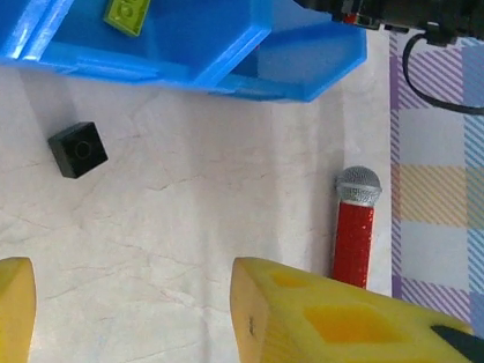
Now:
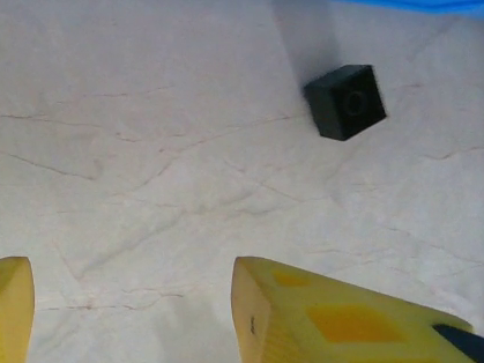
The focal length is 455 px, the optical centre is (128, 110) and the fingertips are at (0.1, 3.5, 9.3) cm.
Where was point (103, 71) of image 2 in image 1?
out of view
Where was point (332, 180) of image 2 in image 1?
[77, 211]
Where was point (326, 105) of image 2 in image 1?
[61, 152]
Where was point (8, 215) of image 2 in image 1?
out of view
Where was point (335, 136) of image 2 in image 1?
[70, 176]
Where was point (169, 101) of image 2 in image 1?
out of view
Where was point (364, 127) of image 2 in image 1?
[91, 168]
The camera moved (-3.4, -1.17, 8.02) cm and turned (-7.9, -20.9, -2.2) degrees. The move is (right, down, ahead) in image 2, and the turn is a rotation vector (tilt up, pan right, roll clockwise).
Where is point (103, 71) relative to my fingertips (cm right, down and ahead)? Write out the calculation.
In image 1: out of view, so can't triangulate
Depth by eye ≈ 22.4 cm
Right of the camera = (x - centre x) · depth / focal length = (103 - 128) · 22.4 / 455 = -1.2 cm
Down from the camera = (y - centre y) · depth / focal length = (71 - 110) · 22.4 / 455 = -1.9 cm
From the fingertips = (right, down, depth) - fingertips = (-1.2, -1.9, 22.4) - (0.1, 3.5, 9.3) = (-1.3, -5.4, 13.1) cm
Is that point where the fingertips would close? no
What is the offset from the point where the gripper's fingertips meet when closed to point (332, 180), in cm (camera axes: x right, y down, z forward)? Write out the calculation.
In image 1: (77, 211)
Lens distortion: small
With the camera's turn undone = (77, 211) rotated by (7.9, 20.9, 2.2) degrees = (243, 149)
Shift in x = 243 - 332 = -89 px
Pixels from centre = 243 - 128 = 115 px
Depth = (focal length · move right - pixels from centre · move ahead) / shift = (455 · (-3.4) - 115 · 8.02) / (-89) = (-1547 - 922.3) / (-89) = -2469.3 / (-89) = 27.7 cm
Right of the camera = (x - centre x) · depth / focal length = (332 - 128) · 27.7 / 455 = 12.4 cm
Down from the camera = (y - centre y) · depth / focal length = (180 - 110) · 27.7 / 455 = 4.3 cm
From the fingertips = (right, down, depth) - fingertips = (12.4, 4.3, 27.7) - (0.1, 3.5, 9.3) = (12.3, 0.8, 18.4) cm
Is that point where the fingertips would close? no
